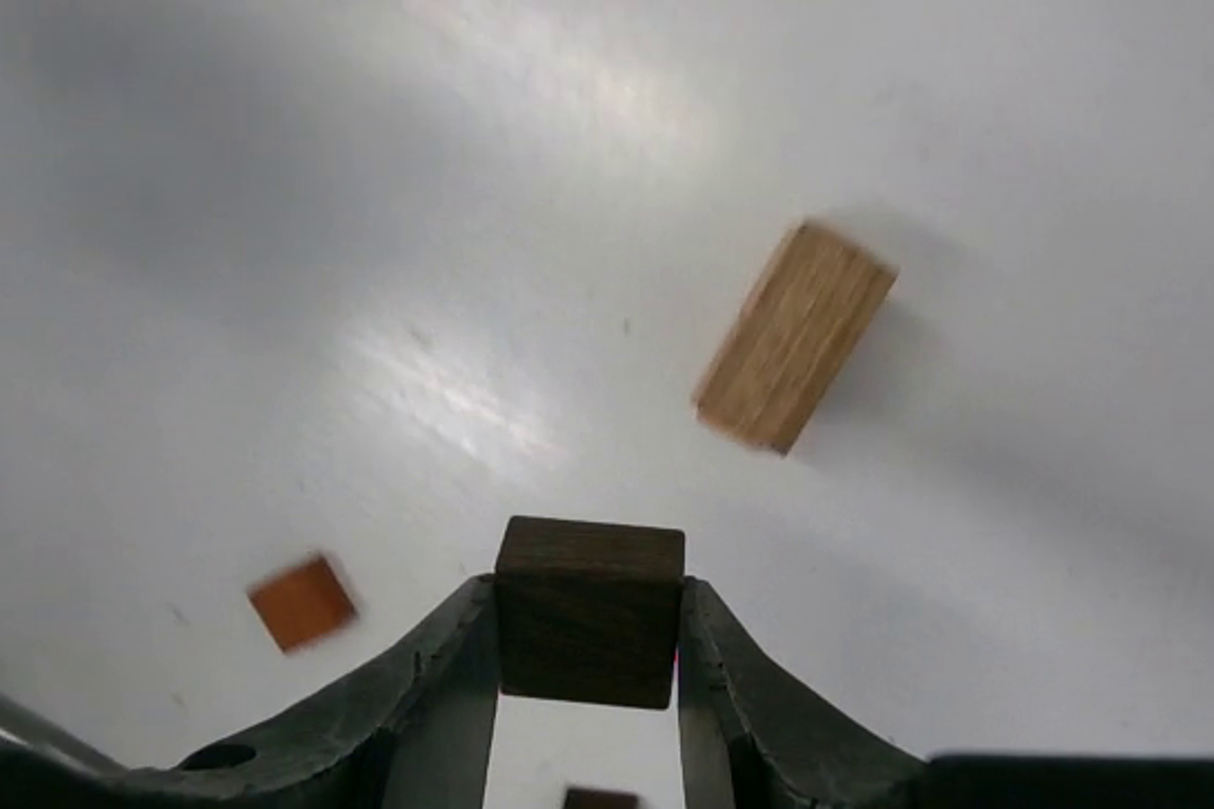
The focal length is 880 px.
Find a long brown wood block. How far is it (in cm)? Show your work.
Position in the image: (821, 285)
Endpoints: (732, 437), (848, 243)
Size in pixels = sqrt((848 - 732)^2 + (437 - 243)^2) = 226 px
Actual size: about 6.1 cm
Depth = focal length * actual size / size in pixels = 880 * 6.1 / 226 = 23.8 cm
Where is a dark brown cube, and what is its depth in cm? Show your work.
Position in the image: (590, 594)
Endpoints: (577, 702), (594, 522)
Size in pixels = sqrt((594 - 577)^2 + (702 - 522)^2) = 181 px
Actual size: about 3.1 cm
Depth = focal length * actual size / size in pixels = 880 * 3.1 / 181 = 15.1 cm
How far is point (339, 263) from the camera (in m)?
0.314
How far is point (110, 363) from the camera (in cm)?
33.6
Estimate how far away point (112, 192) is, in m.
0.318
